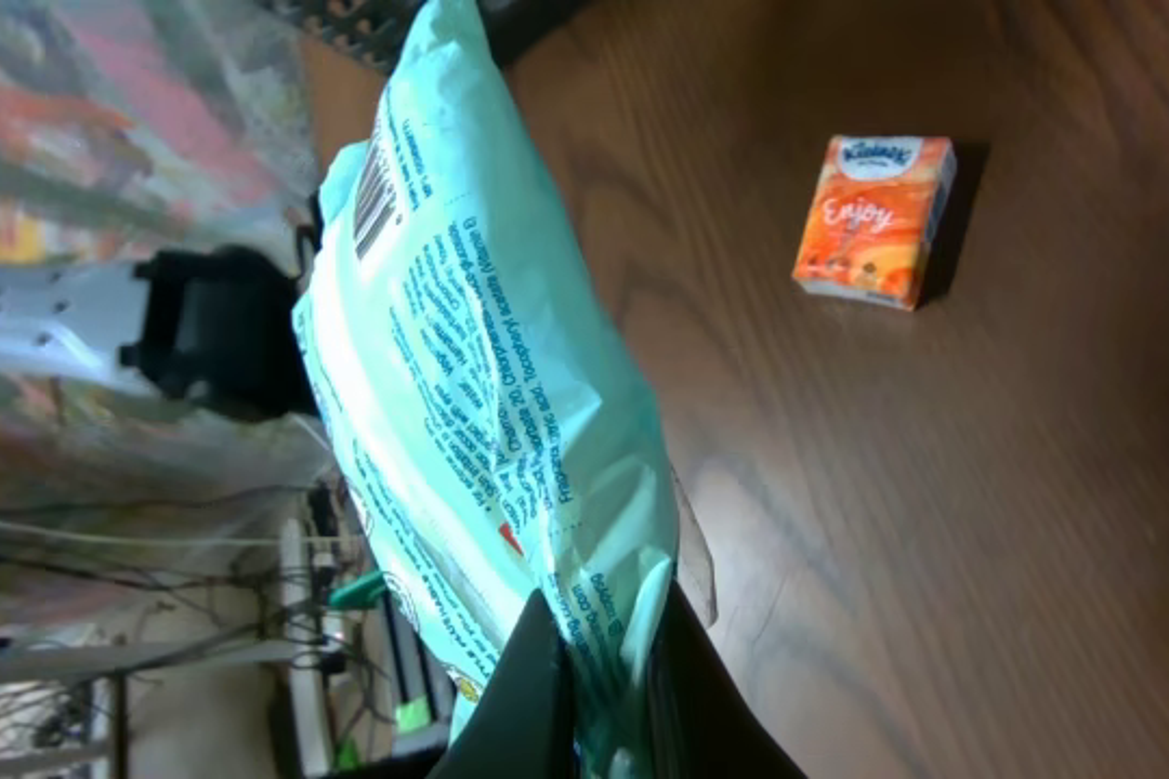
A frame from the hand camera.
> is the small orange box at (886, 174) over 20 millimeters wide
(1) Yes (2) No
1
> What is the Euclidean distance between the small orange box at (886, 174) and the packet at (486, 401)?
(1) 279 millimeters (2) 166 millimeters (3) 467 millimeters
1
